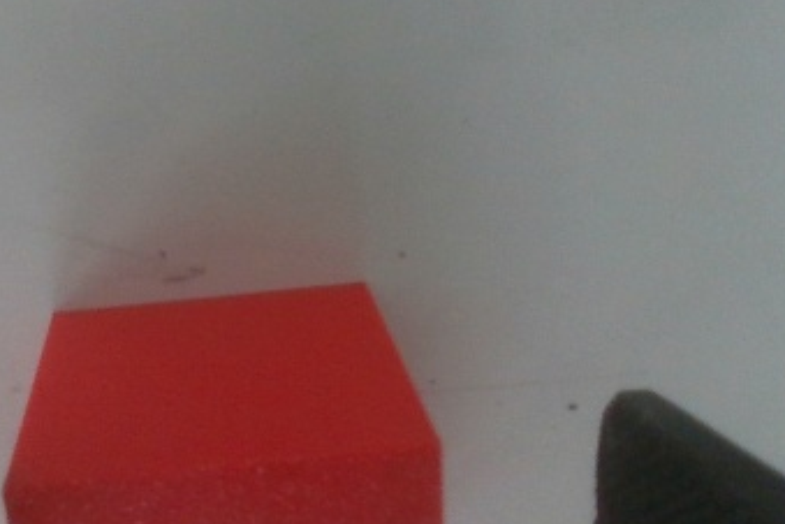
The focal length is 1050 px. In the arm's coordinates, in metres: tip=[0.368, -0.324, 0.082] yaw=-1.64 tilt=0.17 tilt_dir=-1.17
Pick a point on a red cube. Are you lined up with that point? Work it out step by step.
Red cube: pixel (225, 476)
Where the gripper would land: (286, 486)
Error right in the picture ≈ -0.007 m
Error up in the picture ≈ 0.002 m
Picture right, in the arm's axes = (cos(yaw), sin(yaw)) = (cos(-1.64), sin(-1.64)) = (-0.069, -0.998)
Picture up, in the arm's axes = (-sin(yaw), cos(yaw)) = (0.998, -0.069)
Move = error right × picture right + error up × picture up = -0.007 × (-0.069, -0.998) + 0.002 × (0.998, -0.069) = (0.002, 0.007) m
Goal = tip + move = (0.368, -0.324) + (0.002, 0.007) = (0.370, -0.317) m
Length of the move = √(0.002² + 0.007²) = 0.007 m
Lined up (within 0.02 m)? 0.007 < 0.02, so yes
